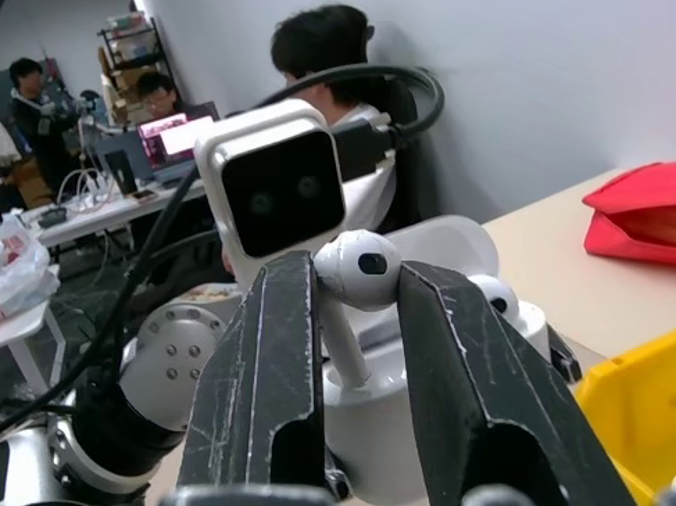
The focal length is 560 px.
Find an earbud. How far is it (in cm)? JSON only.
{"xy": [358, 266], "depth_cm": 9.9}
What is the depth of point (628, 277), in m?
0.60
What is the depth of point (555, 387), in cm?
6.4
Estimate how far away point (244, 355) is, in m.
0.07
